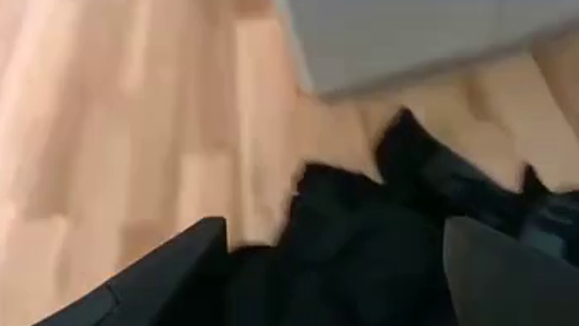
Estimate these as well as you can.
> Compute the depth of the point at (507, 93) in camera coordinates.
39.0 centimeters.
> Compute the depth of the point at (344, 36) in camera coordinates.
38.8 centimeters.
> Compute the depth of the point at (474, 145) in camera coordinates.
37.1 centimeters.
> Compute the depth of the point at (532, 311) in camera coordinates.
7.5 centimeters.
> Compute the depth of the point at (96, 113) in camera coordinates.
46.8 centimeters.
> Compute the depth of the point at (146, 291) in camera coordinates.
7.2 centimeters.
